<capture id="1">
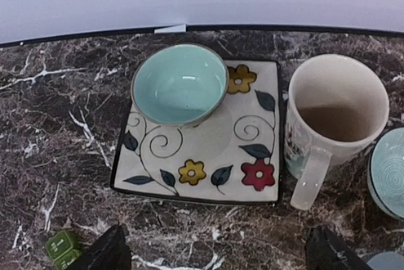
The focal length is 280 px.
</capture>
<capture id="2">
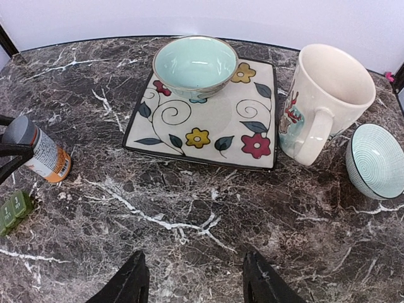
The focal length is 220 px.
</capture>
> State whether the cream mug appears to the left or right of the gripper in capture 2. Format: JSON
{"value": "right"}
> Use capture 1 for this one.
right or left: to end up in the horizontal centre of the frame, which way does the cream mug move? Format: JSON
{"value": "left"}
